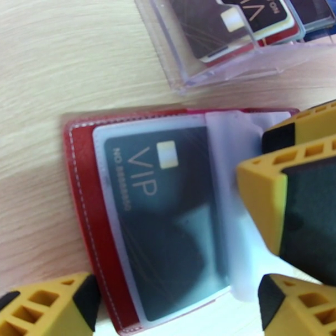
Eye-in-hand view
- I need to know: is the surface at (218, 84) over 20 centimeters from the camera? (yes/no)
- No
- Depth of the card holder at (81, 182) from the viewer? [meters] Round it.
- Close to 0.09 meters.
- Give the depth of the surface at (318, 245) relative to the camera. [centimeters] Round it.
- The camera is 6 centimeters from the surface at (318, 245).
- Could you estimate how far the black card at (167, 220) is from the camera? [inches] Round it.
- About 4 inches.
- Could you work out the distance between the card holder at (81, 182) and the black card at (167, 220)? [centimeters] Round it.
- 4 centimeters or so.
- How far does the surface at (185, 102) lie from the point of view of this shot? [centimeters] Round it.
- Estimated at 12 centimeters.
